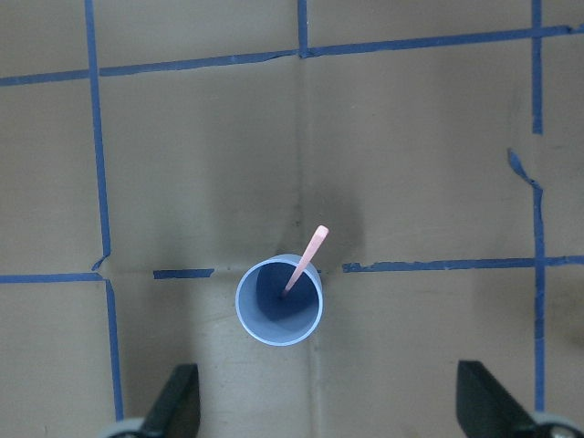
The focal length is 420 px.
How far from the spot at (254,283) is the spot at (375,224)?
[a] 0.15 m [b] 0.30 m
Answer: a
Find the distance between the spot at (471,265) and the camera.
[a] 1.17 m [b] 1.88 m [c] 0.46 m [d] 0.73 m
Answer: c
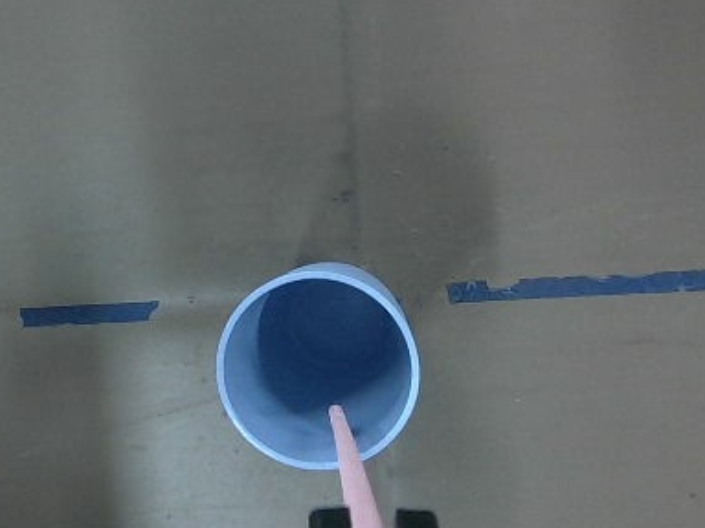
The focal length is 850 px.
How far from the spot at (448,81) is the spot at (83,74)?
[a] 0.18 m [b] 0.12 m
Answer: a
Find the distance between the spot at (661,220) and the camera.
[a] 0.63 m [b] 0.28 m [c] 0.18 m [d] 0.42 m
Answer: d
